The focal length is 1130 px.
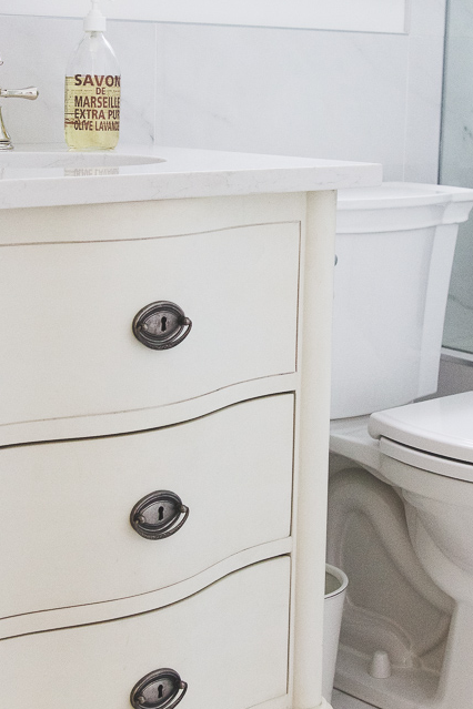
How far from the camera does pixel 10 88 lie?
1.51 metres

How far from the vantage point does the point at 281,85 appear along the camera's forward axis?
1810mm

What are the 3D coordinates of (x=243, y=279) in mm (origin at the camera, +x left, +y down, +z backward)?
(-8, -79, -1190)

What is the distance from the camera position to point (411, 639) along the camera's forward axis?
182 cm

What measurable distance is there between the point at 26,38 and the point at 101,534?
0.74 m

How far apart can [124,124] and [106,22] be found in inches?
7.0

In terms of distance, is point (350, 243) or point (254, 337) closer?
point (254, 337)

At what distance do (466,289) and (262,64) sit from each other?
0.62 meters

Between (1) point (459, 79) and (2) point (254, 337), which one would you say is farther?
(1) point (459, 79)

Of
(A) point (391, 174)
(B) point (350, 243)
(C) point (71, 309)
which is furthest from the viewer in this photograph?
(A) point (391, 174)

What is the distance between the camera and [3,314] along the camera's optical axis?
3.33ft

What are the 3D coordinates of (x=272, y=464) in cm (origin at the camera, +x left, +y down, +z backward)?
(-4, 12, -127)

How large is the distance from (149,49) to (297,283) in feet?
1.87

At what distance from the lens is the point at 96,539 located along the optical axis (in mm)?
1110

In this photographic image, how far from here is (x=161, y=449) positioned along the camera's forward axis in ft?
3.73

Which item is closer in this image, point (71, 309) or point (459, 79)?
point (71, 309)

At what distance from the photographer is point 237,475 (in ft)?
4.03

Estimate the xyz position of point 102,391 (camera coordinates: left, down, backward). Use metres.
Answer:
(0.13, 0.04, -1.09)

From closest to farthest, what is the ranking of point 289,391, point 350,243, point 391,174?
point 289,391 → point 350,243 → point 391,174

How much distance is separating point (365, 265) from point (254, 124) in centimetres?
30

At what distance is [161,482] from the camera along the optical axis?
115cm

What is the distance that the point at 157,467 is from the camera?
114 cm

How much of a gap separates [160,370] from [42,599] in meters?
0.25
